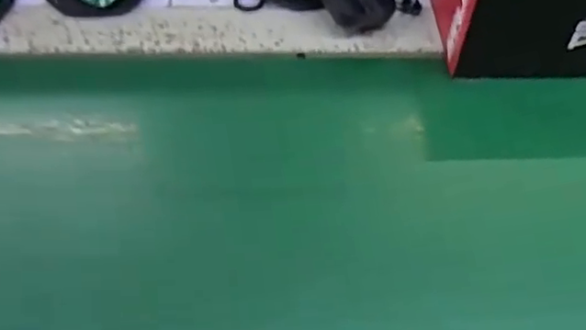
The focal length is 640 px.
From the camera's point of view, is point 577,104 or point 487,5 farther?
point 577,104

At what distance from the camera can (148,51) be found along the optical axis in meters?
0.478

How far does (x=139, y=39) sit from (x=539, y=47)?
29.8 centimetres

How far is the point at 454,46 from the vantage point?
458mm

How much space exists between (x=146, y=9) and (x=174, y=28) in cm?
3.3

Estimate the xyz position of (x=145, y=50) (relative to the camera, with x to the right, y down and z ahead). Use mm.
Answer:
(-110, -86, 478)

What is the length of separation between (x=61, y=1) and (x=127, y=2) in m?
0.051

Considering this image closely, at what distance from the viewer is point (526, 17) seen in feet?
1.431

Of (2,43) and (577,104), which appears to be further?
(577,104)

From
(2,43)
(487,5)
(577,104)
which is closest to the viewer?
(487,5)

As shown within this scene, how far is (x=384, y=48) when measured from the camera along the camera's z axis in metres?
0.490

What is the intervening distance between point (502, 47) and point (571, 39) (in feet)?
0.157

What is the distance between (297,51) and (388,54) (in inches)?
2.77

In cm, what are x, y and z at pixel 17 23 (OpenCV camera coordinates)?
(-21.1, -10.9, 49.4)

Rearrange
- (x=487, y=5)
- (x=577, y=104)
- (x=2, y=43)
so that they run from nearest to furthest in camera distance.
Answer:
(x=487, y=5), (x=2, y=43), (x=577, y=104)

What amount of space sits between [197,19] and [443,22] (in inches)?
7.60

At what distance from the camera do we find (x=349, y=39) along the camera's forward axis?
0.493 meters

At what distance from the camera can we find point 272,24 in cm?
50.0

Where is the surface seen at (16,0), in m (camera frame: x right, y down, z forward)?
(-0.218, -0.130, 0.507)

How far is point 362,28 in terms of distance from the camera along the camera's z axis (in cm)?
49.5

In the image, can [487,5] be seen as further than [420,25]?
No

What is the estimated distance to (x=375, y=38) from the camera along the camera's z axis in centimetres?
49.3

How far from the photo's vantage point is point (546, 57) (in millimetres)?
459
